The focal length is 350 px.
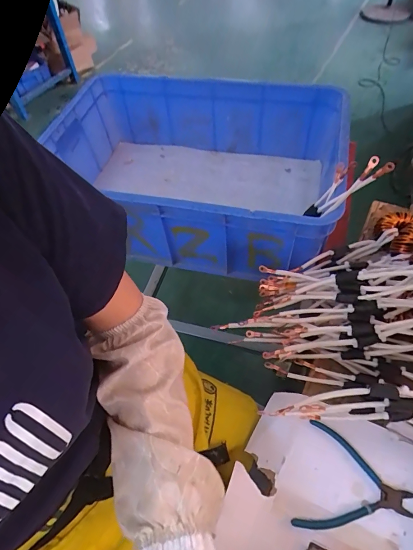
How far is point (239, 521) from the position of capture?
423mm

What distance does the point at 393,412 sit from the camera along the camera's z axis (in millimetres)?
405

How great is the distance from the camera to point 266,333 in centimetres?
59.9

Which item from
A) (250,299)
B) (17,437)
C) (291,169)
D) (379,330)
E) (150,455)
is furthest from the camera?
(250,299)

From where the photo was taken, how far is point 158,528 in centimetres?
28.0

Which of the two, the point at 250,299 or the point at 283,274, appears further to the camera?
the point at 250,299

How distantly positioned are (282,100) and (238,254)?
374 millimetres

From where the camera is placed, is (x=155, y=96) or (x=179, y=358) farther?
(x=155, y=96)

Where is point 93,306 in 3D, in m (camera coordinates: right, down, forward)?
(-0.098, 0.027, 0.298)

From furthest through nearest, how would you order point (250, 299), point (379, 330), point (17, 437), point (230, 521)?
point (250, 299), point (379, 330), point (230, 521), point (17, 437)

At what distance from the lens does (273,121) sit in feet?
2.694

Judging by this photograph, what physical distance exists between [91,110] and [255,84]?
41.4cm

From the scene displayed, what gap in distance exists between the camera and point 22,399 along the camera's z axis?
21.9 centimetres

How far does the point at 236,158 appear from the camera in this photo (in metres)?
0.932

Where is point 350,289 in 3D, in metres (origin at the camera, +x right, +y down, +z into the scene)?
(0.207, 0.021, 0.499)

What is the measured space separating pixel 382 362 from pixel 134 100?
0.845 m

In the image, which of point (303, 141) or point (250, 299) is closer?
point (303, 141)

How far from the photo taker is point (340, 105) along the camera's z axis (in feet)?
2.395

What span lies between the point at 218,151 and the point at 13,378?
838 mm

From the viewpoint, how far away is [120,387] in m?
0.354

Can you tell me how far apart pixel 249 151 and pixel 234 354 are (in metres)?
0.752

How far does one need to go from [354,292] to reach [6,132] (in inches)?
17.80

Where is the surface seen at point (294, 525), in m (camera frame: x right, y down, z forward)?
(0.106, 0.301, 0.416)
